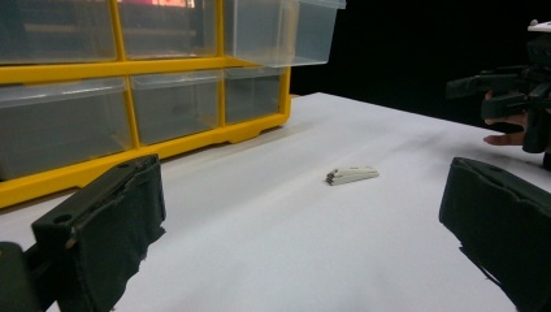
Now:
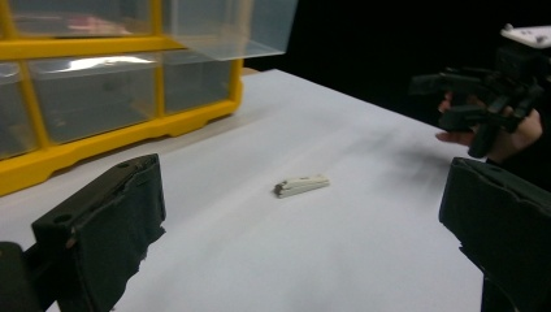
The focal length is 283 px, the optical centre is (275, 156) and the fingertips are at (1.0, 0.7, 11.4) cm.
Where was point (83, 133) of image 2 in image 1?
[164, 137]
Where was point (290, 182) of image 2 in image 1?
[341, 170]
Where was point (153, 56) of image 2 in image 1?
[218, 73]
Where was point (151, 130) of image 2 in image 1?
[215, 136]
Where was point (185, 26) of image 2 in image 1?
[243, 45]
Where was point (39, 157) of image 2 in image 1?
[132, 154]
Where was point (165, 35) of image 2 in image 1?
[226, 55]
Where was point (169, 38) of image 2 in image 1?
[230, 56]
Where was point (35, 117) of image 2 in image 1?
[132, 121]
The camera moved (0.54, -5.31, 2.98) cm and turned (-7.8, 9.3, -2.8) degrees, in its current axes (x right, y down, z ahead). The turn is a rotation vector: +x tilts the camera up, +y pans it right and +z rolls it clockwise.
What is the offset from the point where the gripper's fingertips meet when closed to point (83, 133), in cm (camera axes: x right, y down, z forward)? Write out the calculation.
Same point in image 1: (164, 137)
Lens distortion: small
Without the rotation = (164, 137) rotated by (7.8, -9.3, 2.8) degrees = (106, 87)
Parallax in y = 87 − 133 = -46 px
Pixels from centre = 87 − 156 = -69 px
Depth = (focal length × move down − pixels from centre × move ahead) / parallax = (283 × (-5.31) − (-69) × 2.98) / (-46) = (-1502.73 − (-205.62)) / (-46) = -1297.11 / (-46) = 28.2 cm
Right of the camera ≈ -19.3 cm
Down from the camera ≈ -2.3 cm
Offset = (right, down, depth) − fingertips = (-19.3, -2.3, 28.2) − (1.0, 0.7, 11.4) = (-20.3, -3.0, 16.8) cm
If I closed now, would that point be between the fingertips? no
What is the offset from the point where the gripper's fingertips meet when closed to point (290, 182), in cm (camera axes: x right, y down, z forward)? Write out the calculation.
Same point in image 1: (341, 170)
Lens distortion: small
Without the rotation = (341, 170) rotated by (7.8, -9.3, 2.8) degrees = (294, 133)
Parallax in y = 133 − 182 = -49 px
Pixels from centre = 133 − 156 = -23 px
Depth = (focal length × move down − pixels from centre × move ahead) / parallax = (283 × (-5.31) − (-23) × 2.98) / (-49) = (-1502.73 − (-68.54)) / (-49) = -1434.19 / (-49) = 29.3 cm
Right of the camera = (x − centre x) × depth / focal length = (290 − 275) × 29.3 / 283 = 1.6 cm
Down from the camera = (y − centre y) × depth / focal length = (182 − 156) × 29.3 / 283 = 2.7 cm
Offset = (right, down, depth) − fingertips = (1.6, 2.7, 29.3) − (1.0, 0.7, 11.4) = (0.6, 2.0, 17.9) cm
If I closed now, would that point be between the fingertips? no
